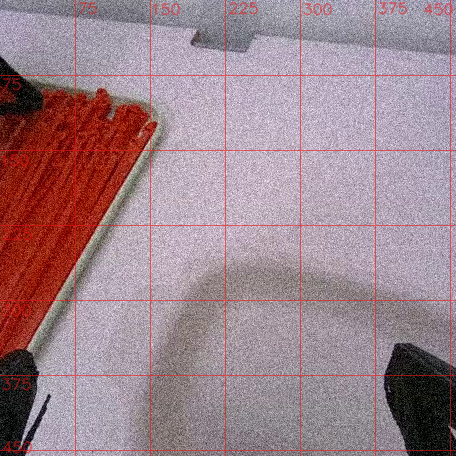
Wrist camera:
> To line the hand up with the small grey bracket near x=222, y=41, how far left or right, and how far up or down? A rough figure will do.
The end effector points straight at the small grey bracket near x=222, y=41 after shifting 1 centimeter to the right and 8 centimeters up.
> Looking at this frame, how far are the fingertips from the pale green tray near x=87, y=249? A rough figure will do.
The pale green tray near x=87, y=249 lies roughly 20 centimeters from the fingertips.
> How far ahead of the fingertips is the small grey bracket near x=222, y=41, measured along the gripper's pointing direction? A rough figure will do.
Projected onto the approach axis, the distance from the fingertips to the small grey bracket near x=222, y=41 comes to 38 centimeters.
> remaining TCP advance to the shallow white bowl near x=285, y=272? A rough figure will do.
Projected onto the approach axis, the distance from the fingertips to the shallow white bowl near x=285, y=272 comes to 12 centimeters.
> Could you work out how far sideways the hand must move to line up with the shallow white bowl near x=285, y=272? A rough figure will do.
The side-to-side move that centers the gripper on the shallow white bowl near x=285, y=272 is 4 centimeters to the right.
